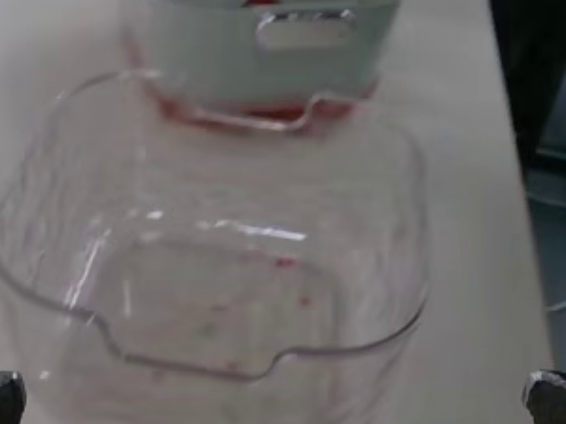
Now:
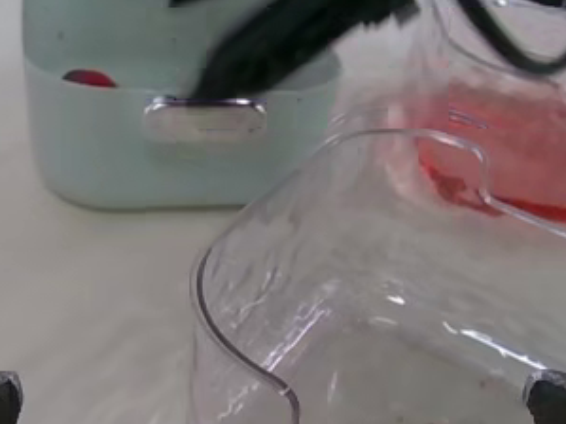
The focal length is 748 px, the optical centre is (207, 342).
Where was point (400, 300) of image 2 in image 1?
[158, 213]
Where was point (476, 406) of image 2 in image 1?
[242, 281]
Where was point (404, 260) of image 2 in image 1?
[151, 180]
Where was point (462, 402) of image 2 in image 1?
[231, 281]
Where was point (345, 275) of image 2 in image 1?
[107, 207]
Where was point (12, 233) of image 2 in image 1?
out of view
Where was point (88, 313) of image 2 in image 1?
out of view
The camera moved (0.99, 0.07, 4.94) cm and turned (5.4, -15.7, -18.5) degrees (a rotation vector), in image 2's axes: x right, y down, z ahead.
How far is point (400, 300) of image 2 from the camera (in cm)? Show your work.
Same point in image 1: (158, 213)
Lens distortion: small
Corrected for the turn = (158, 213) rotated by (-5.4, 15.7, 18.5) degrees = (394, 306)
Parallax in x = 394 - 400 = -6 px, too small to triangulate
Depth ≈ 31.2 cm
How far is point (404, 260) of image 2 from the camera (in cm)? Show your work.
Same point in image 1: (151, 180)
Lens distortion: small
Corrected for the turn = (151, 180) rotated by (-5.4, 15.7, 18.5) degrees = (398, 272)
Parallax in y = 272 - 260 = 12 px
Pixels from centre = 272 - 342 = -70 px
Depth = (focal length · move down - pixels from centre · move ahead) / parallax = (748 · 0.07 - (-70) · 4.94) / 12 = (52.36 - (-345.8)) / 12 = 398.16 / 12 = 33.2 cm
